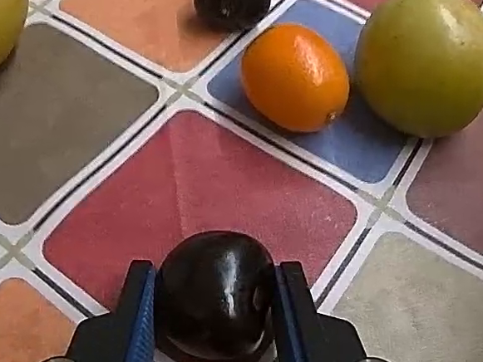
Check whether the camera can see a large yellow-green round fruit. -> Yep
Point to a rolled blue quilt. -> Not in this picture
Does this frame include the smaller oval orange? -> Yep
